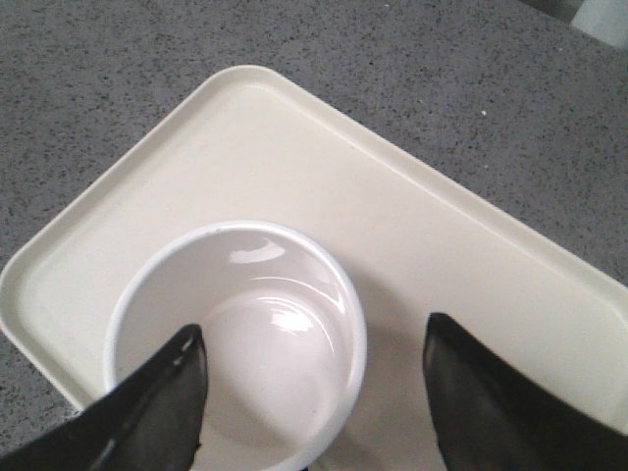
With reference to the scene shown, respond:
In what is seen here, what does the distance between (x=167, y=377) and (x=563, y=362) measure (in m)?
0.23

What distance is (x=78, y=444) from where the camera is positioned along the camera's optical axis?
0.224 feet

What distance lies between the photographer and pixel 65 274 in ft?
0.93

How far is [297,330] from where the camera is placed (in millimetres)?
264

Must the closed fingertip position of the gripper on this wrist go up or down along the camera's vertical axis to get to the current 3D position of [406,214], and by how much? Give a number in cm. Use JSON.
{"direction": "up", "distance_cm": 3.8}

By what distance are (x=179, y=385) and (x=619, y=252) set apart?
0.27 metres

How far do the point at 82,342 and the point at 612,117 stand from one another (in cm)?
34.8

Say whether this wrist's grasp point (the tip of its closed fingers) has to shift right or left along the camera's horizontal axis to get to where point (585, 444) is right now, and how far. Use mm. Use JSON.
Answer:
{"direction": "right", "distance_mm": 33}

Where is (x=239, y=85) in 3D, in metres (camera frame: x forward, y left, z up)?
(0.329, 0.048, 0.094)

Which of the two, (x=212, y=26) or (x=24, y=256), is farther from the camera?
(x=212, y=26)

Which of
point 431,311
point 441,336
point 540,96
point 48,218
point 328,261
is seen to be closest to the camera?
point 441,336

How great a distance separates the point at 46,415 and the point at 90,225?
107 mm

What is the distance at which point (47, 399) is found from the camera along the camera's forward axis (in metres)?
0.26

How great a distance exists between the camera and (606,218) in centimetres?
28.4

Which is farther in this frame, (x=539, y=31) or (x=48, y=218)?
(x=539, y=31)

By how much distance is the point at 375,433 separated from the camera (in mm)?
241

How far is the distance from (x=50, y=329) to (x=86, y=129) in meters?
0.13

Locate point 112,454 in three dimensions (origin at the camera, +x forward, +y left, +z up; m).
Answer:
(0.066, 0.027, -0.031)

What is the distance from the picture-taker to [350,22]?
1.167 ft

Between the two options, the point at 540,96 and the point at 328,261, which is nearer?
the point at 328,261

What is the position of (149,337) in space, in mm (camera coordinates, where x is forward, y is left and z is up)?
(197, 65, -46)

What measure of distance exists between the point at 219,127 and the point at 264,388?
0.551ft

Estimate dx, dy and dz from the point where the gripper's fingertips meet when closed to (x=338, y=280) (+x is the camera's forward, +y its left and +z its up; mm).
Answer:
(68, -7, 11)

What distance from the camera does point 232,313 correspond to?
10.59 inches

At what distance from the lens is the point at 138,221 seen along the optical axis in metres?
0.29

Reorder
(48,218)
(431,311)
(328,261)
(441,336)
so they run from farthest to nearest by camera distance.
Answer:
(48,218)
(431,311)
(328,261)
(441,336)

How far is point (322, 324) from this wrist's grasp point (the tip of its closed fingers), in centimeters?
14.9
